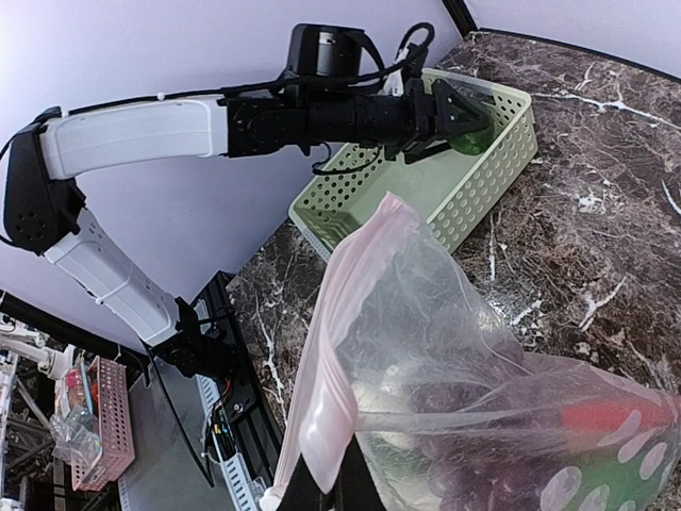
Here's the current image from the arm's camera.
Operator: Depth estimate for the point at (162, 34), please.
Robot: 437 mm
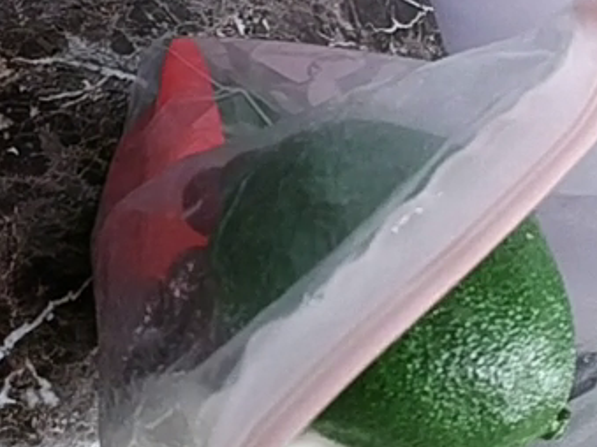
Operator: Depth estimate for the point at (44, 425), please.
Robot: 267 mm
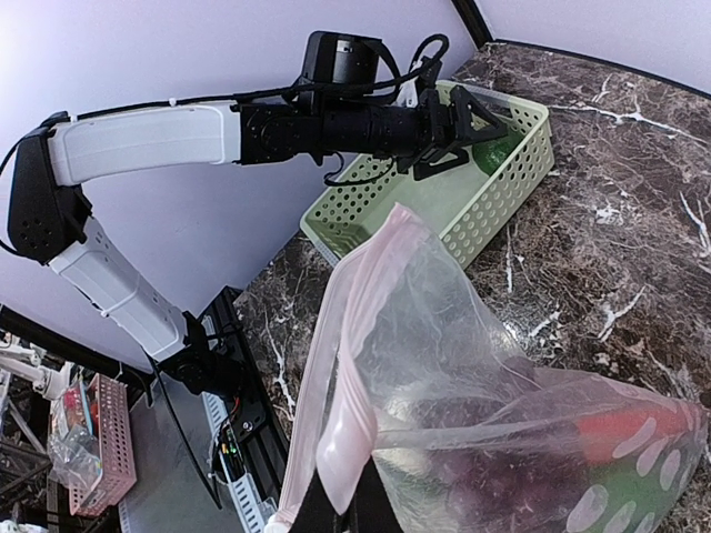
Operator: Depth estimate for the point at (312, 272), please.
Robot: 583 mm
